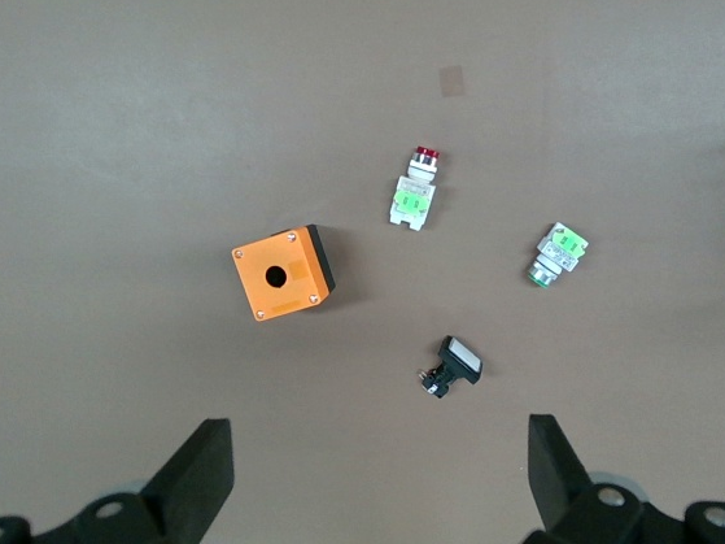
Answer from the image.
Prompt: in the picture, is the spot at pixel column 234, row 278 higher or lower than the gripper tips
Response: Higher

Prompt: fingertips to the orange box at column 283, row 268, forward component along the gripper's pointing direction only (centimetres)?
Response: 32.4 centimetres

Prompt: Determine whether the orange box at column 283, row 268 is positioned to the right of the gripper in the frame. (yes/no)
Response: No

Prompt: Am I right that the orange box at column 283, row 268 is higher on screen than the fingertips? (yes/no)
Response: Yes

